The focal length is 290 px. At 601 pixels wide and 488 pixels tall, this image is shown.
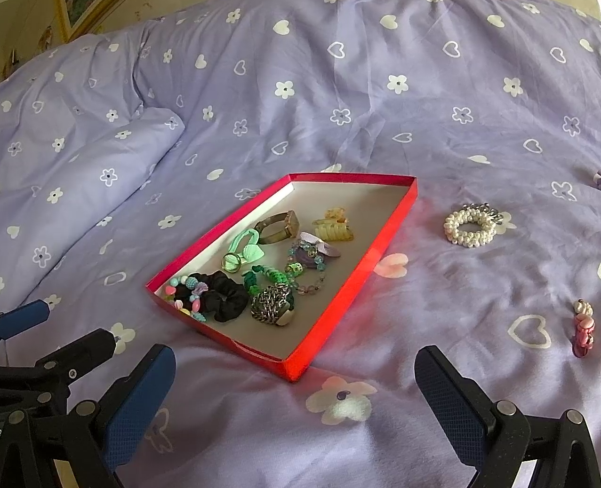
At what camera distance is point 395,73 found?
0.49 meters

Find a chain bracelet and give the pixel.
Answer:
(272, 310)

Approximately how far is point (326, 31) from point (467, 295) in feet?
1.85

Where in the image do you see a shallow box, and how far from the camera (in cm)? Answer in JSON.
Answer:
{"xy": [347, 291], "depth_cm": 21.7}

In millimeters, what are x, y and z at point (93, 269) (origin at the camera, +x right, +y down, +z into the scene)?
(-347, 37, 398)

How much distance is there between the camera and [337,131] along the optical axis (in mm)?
540

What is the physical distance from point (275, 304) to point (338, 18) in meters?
0.58

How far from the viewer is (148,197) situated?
587mm

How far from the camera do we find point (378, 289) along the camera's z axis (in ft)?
0.78

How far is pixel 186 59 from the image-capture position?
0.63 meters

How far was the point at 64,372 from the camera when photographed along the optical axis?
0.308 feet

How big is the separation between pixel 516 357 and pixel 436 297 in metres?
0.08

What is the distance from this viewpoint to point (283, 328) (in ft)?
0.76

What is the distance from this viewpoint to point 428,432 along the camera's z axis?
114 mm

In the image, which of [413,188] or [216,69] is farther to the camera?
[216,69]

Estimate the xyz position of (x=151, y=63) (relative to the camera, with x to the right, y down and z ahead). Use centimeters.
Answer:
(-44.6, -56.2, 67.5)

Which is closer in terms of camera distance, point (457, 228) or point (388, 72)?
point (457, 228)

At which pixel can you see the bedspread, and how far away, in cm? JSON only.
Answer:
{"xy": [380, 96], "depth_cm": 51.2}

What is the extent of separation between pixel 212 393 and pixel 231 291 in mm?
112

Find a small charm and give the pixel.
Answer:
(583, 327)

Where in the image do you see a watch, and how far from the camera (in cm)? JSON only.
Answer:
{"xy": [277, 227], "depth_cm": 37.6}

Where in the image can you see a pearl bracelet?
(469, 227)

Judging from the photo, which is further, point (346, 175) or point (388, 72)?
point (388, 72)
